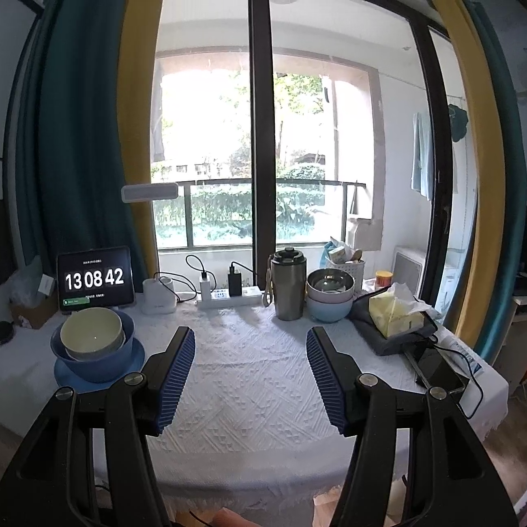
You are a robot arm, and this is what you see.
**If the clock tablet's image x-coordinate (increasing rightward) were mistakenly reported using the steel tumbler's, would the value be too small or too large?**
too large

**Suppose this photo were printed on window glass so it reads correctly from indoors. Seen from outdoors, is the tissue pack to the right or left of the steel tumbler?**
left

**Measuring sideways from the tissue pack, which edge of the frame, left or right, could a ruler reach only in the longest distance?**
left

